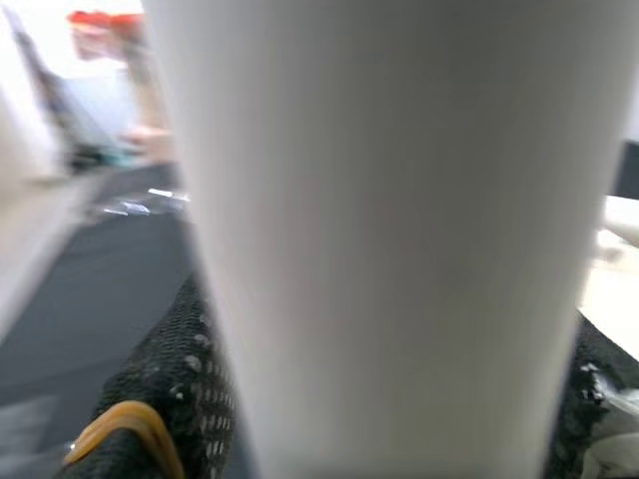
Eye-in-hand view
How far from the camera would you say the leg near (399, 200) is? 47 millimeters
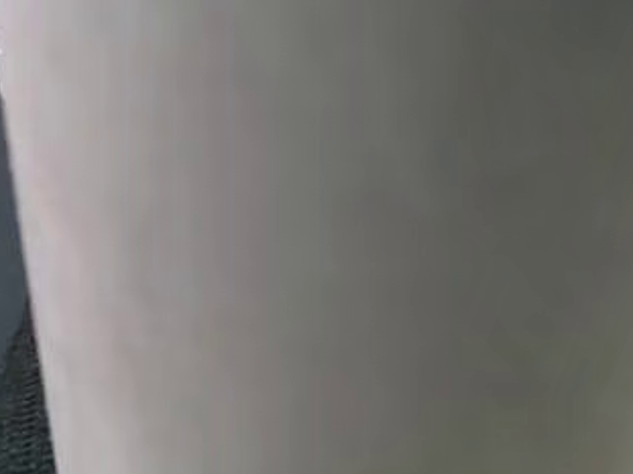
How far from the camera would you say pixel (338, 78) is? 42 millimeters
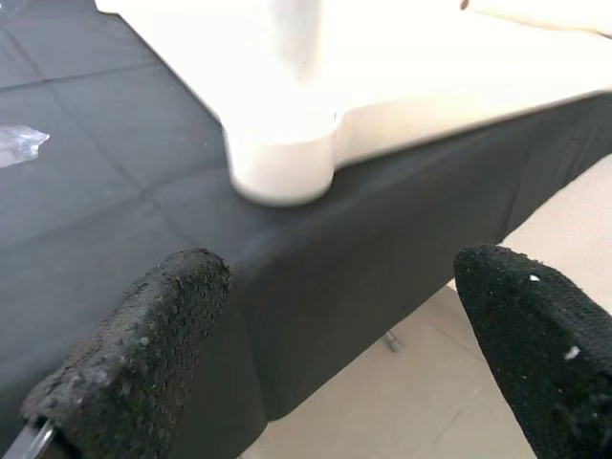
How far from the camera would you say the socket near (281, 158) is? 176 millimeters
